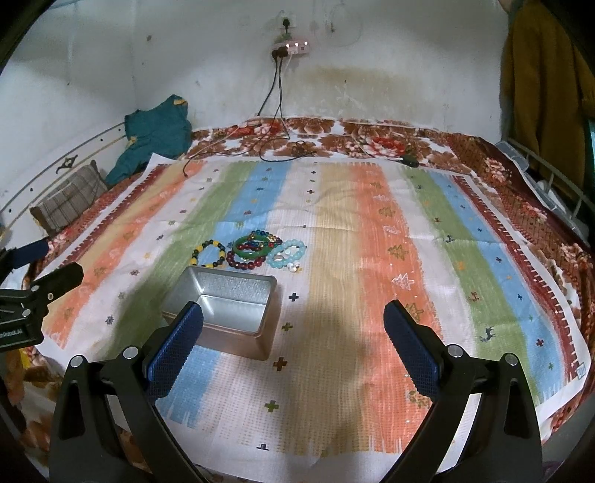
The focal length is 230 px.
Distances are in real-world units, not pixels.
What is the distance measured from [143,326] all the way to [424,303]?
0.463 m

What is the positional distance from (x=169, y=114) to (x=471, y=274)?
142.6 cm

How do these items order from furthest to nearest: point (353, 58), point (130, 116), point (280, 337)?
point (130, 116)
point (353, 58)
point (280, 337)

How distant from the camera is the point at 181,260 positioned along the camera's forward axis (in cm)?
41.8

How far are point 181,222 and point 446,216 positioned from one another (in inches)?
27.01

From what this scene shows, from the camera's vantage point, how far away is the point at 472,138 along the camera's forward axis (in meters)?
0.801

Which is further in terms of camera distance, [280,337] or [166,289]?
[166,289]

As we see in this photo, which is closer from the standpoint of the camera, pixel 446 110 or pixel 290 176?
pixel 290 176

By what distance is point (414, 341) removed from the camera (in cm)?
7.7

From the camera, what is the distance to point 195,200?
0.602m

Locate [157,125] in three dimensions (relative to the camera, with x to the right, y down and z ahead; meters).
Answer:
(-0.739, -0.625, 0.927)

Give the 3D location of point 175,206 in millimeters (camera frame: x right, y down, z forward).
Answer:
(-346, -104, 582)

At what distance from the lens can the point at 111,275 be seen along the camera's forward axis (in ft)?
1.255

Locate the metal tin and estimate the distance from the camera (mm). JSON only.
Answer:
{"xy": [227, 315], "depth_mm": 324}

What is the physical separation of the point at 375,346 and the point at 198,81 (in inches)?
53.19

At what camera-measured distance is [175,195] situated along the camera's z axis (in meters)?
0.637

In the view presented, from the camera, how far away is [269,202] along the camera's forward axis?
574 mm

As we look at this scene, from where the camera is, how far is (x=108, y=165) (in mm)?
852
